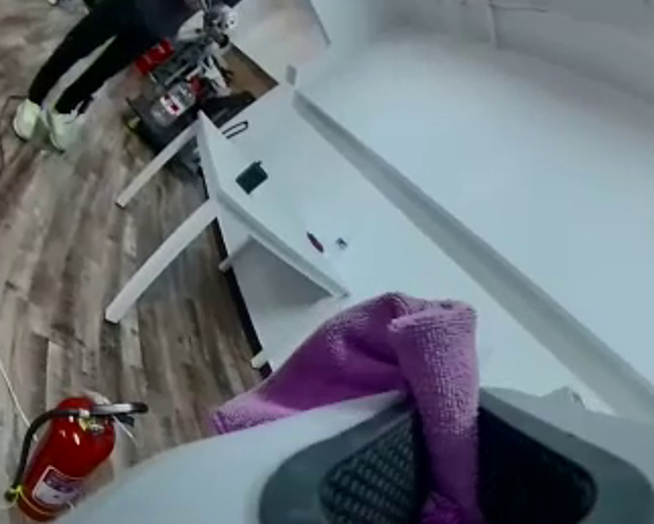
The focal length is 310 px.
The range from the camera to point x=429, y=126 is 198 cm.
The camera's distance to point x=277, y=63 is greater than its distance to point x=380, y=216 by 180 cm.
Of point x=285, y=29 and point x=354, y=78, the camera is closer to point x=354, y=78.
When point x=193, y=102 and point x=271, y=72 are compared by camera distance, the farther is point x=271, y=72.
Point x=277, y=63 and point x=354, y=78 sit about 157 cm from each other.
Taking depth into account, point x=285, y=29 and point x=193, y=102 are 223 cm apart.
